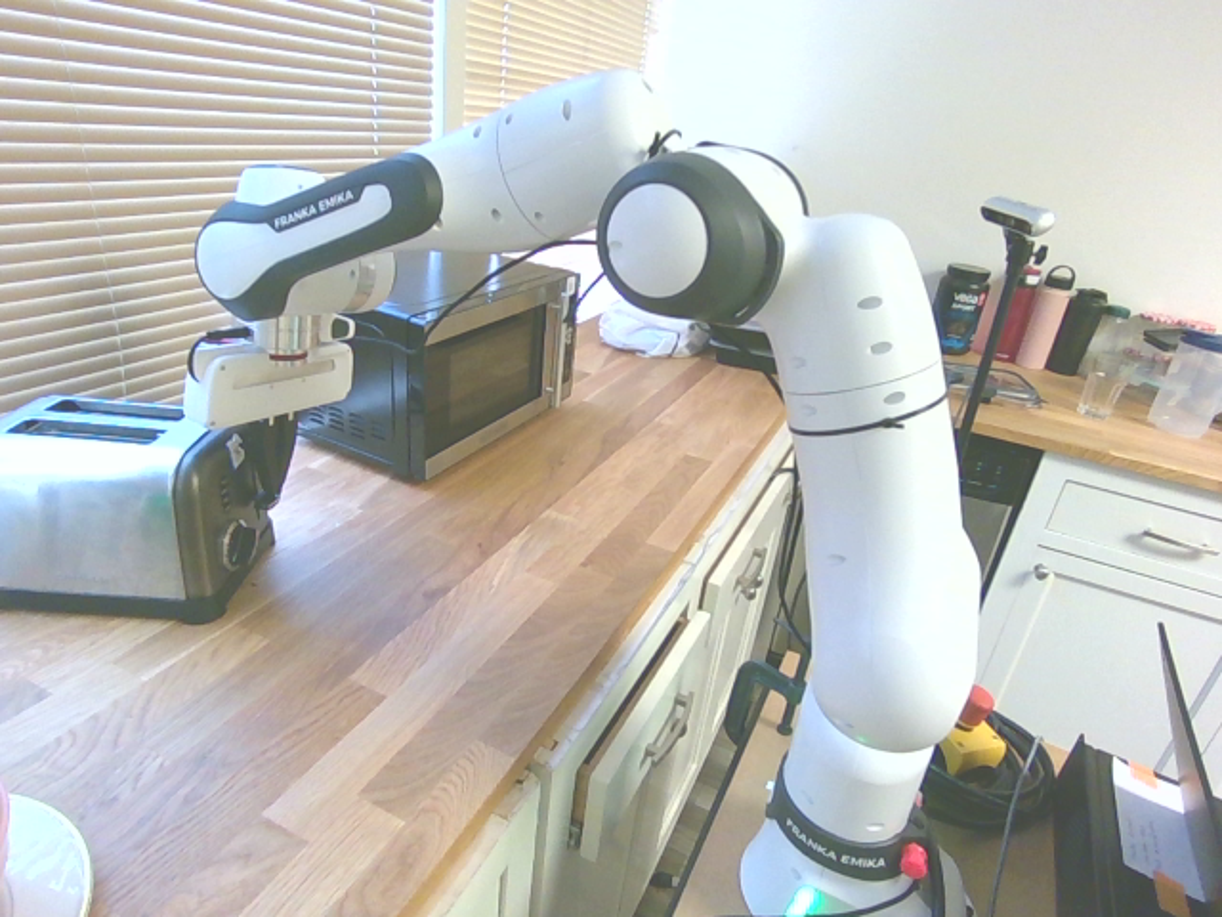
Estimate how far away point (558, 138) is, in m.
0.531
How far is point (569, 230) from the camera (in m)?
0.583
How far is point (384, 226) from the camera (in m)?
0.573
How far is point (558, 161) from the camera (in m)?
0.536
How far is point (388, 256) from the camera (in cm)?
73.3
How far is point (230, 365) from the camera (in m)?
0.744
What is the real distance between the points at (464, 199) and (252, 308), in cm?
21.8
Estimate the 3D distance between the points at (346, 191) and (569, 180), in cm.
17.7
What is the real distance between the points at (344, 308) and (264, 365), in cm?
12.8
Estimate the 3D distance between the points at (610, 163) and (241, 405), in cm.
47.2
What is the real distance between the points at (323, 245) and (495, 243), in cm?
13.4
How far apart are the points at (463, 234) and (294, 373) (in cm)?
34.3
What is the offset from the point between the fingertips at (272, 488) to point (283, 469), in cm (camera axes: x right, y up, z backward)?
1.6, 2.2, 0.8
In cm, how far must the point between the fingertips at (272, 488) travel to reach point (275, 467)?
3.3
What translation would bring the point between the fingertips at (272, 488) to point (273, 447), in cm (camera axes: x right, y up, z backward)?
1.6, 4.6, 3.0
